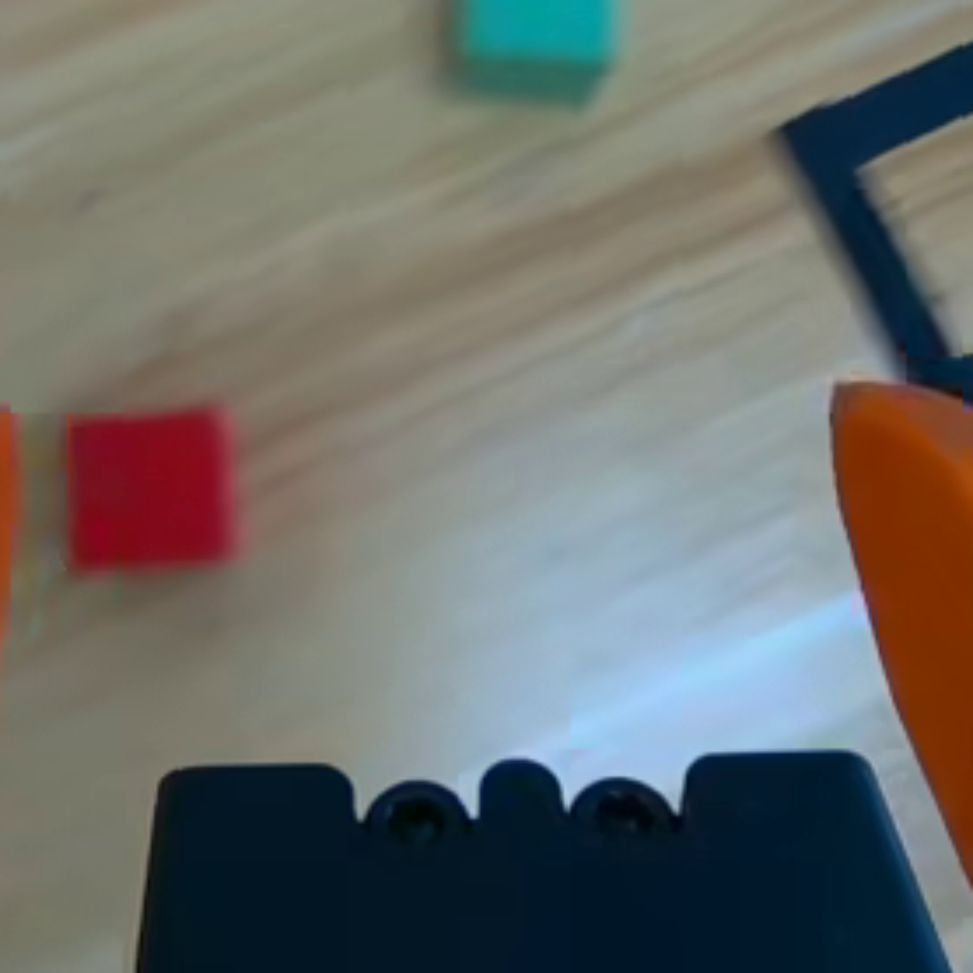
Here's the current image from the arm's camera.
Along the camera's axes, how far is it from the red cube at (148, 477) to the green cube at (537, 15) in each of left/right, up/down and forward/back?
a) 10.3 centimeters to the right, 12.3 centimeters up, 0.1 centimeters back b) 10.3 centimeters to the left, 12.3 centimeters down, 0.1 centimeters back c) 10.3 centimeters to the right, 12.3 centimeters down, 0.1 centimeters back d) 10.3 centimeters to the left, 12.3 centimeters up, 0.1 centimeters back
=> a
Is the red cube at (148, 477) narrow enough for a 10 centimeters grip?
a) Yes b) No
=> a
